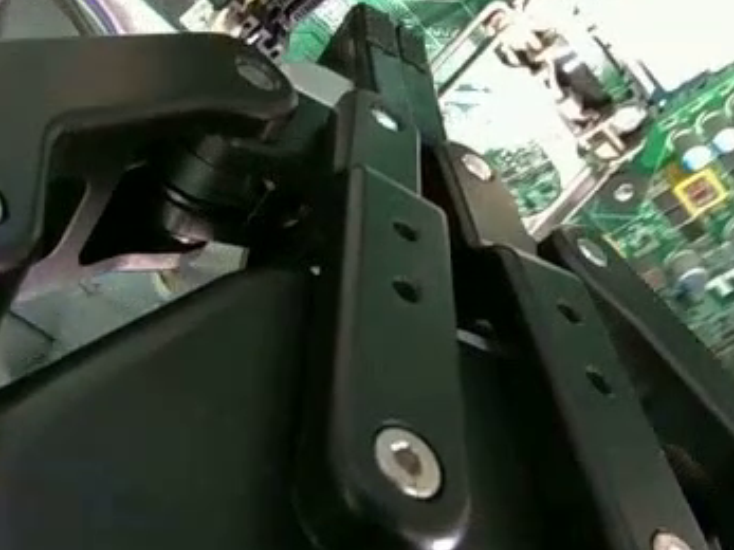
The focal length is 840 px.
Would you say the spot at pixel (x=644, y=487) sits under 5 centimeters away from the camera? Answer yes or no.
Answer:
no
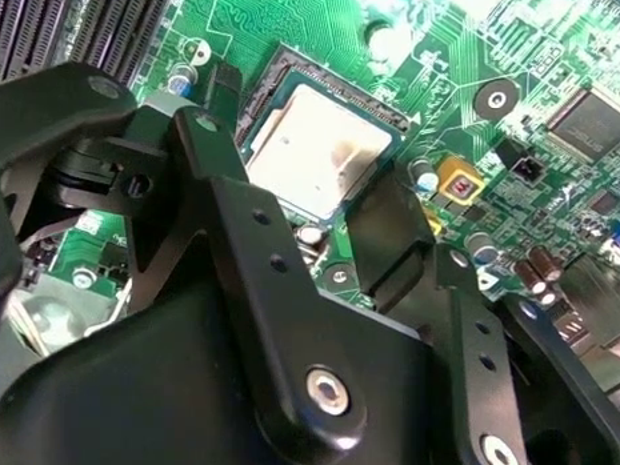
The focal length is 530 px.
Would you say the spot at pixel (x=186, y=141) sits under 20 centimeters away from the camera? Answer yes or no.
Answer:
yes
